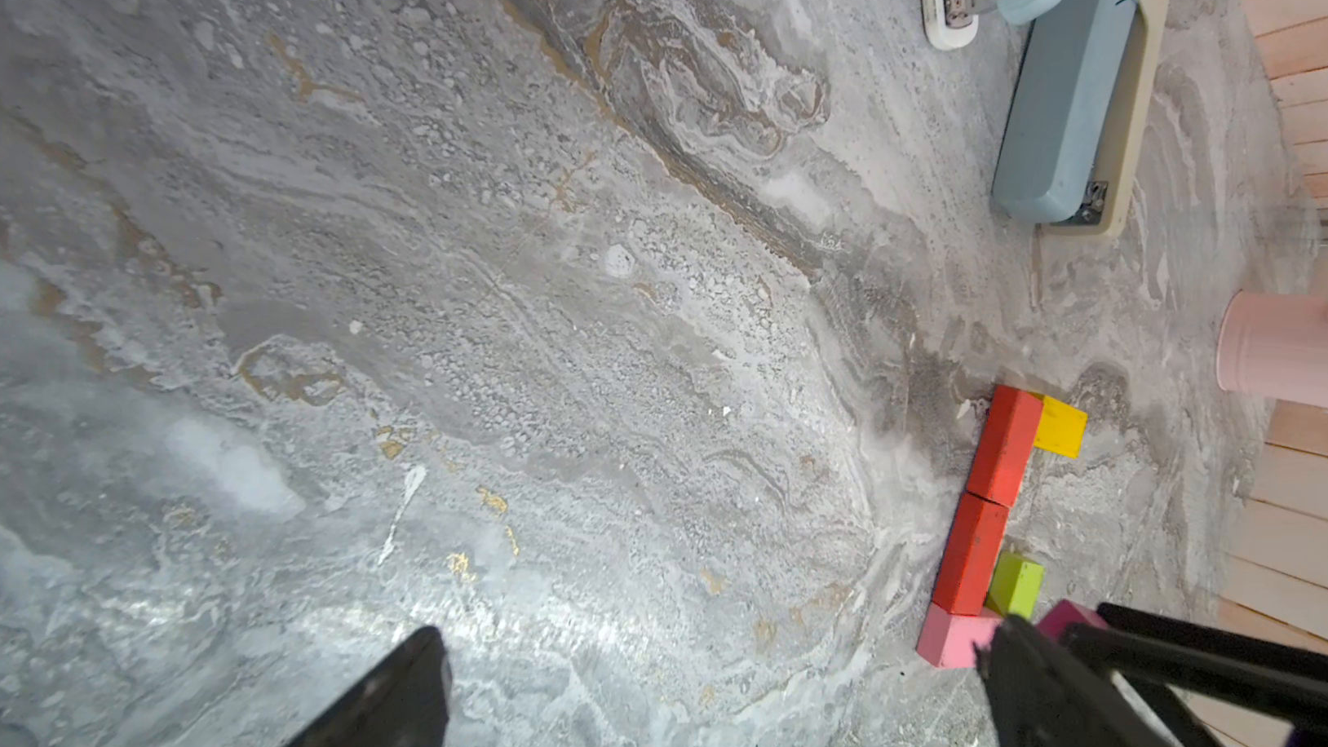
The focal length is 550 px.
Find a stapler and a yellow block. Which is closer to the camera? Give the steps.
Stapler: at (1089, 67), depth ≈ 25.7 cm
Yellow block: at (1062, 424), depth ≈ 32.7 cm
Comparison: 25.7 < 32.7
Closer: stapler
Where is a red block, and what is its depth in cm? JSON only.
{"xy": [980, 515], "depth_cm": 29.4}
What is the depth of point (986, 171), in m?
0.280
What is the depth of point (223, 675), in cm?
14.0
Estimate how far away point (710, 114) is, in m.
0.193
